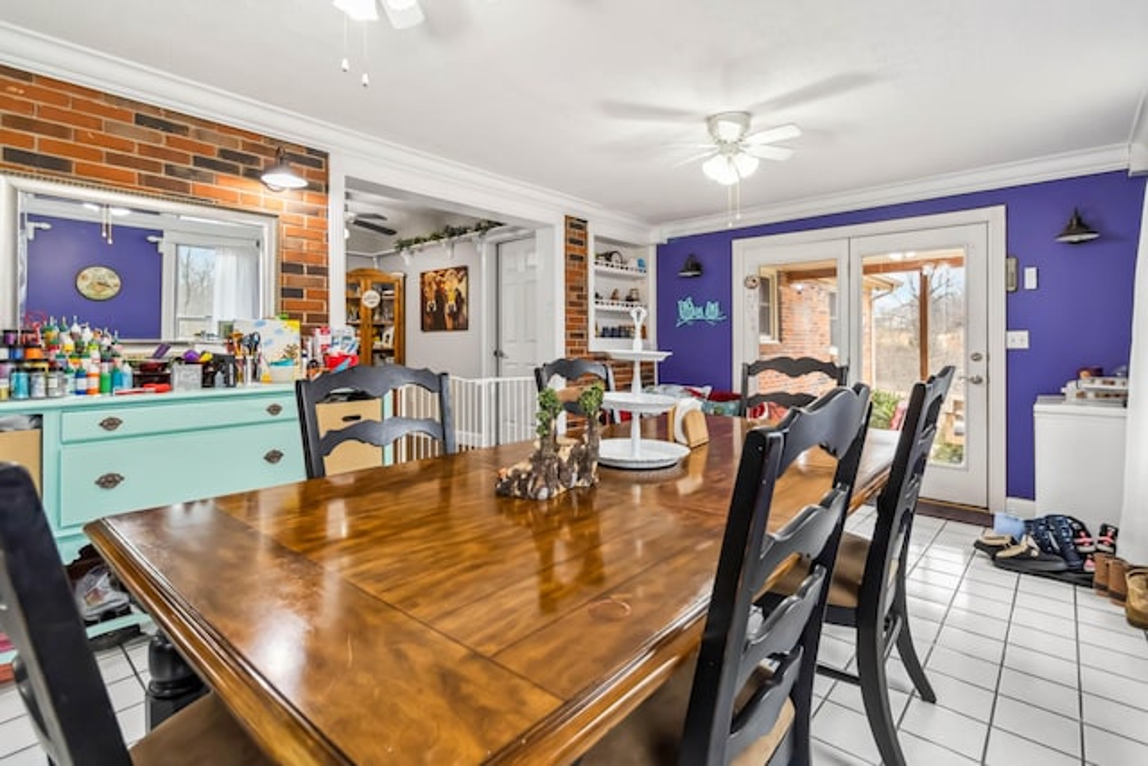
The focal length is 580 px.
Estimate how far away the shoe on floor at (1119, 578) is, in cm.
264.8
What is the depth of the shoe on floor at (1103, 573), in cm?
275.8
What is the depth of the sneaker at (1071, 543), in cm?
305.9
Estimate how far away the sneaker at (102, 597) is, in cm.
227.1
